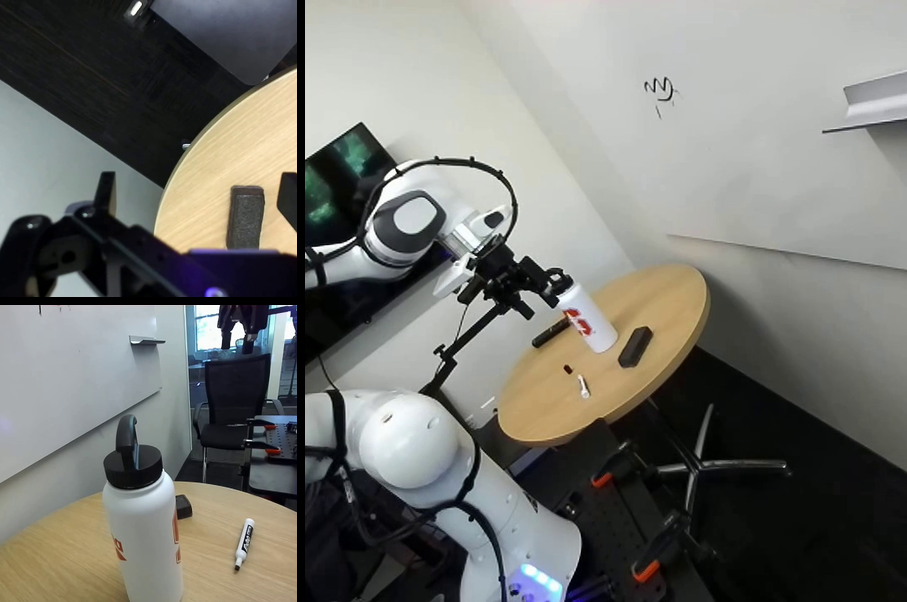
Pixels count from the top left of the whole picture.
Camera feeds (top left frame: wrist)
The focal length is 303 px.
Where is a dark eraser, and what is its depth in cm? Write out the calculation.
Pixel: (245, 218)
Edges: (228, 215), (262, 219)
Apparent span = sqrt((262 - 228)**2 + (219 - 215)**2) = 34 px
True span ~ 5.3 cm
Depth = focal length * true span / apparent span = 303 * 5.3 / 34 = 47.2 cm
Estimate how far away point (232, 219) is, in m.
0.506
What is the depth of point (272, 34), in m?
0.410
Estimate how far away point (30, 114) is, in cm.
110.3
